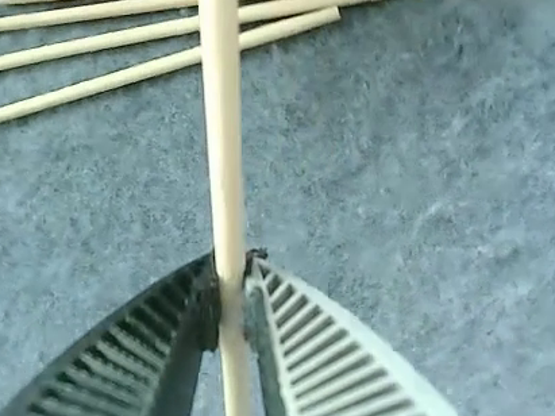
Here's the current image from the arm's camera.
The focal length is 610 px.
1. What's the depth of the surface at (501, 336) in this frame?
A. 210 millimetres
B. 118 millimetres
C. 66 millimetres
A
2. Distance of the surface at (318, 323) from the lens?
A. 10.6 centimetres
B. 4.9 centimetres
A
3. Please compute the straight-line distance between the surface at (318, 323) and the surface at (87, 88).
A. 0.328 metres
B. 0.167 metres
B
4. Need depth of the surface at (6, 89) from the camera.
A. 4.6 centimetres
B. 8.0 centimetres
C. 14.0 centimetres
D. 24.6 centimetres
D
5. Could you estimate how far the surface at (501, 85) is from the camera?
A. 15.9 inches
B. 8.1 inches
B
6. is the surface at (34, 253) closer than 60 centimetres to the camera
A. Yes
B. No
A
